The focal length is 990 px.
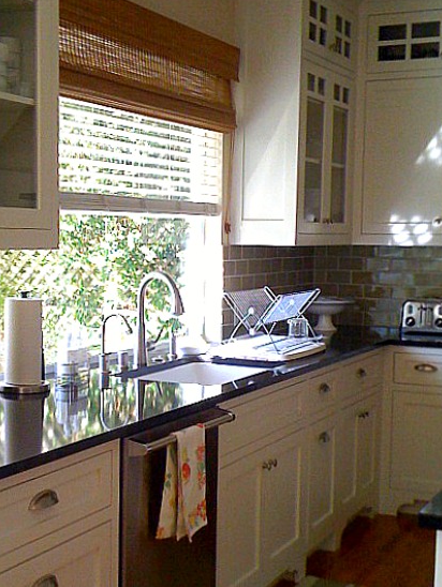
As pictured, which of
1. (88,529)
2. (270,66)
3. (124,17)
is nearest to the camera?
(88,529)

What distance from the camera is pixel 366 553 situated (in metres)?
4.42

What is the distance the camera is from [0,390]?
3049mm

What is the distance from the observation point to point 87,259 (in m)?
3.70

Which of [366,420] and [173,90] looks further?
[366,420]

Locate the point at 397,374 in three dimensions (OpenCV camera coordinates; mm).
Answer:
(868, 399, 4908)

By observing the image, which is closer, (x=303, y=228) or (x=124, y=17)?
(x=124, y=17)

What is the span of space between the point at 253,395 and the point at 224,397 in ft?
0.89

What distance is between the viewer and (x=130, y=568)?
9.09 ft

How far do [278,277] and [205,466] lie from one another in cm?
219

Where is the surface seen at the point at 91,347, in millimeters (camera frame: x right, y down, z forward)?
(-493, 207, 3767)

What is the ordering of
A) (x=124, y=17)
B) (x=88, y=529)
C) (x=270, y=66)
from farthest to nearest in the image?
(x=270, y=66) > (x=124, y=17) > (x=88, y=529)

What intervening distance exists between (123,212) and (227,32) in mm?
1177

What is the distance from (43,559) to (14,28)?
1390mm

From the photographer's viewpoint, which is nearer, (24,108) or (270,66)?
(24,108)

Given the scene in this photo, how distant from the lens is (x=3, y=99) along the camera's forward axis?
2.63 metres

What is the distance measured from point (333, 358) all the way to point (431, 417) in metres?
0.96

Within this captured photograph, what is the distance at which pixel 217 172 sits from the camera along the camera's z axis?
14.8 feet

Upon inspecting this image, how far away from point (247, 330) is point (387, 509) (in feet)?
3.92

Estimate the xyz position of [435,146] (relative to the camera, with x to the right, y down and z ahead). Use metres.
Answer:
(1.07, -0.74, 5.01)

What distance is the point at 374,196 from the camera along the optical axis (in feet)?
16.9

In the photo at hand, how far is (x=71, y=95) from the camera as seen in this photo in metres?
3.36

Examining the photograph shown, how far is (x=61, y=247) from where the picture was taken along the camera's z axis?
140 inches
